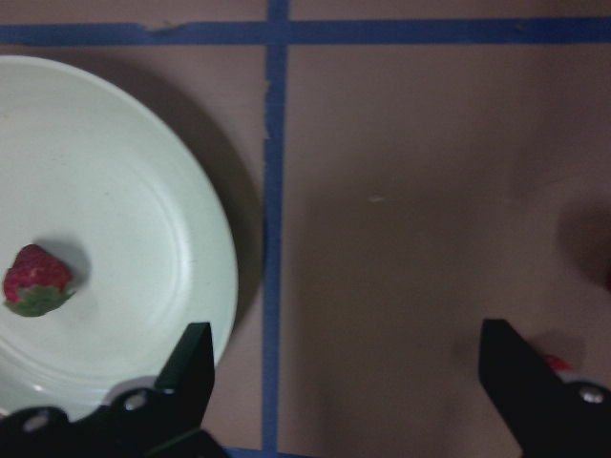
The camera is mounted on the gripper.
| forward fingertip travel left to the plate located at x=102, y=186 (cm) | 3.9 |
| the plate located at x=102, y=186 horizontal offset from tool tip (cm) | 10.2 to the left |
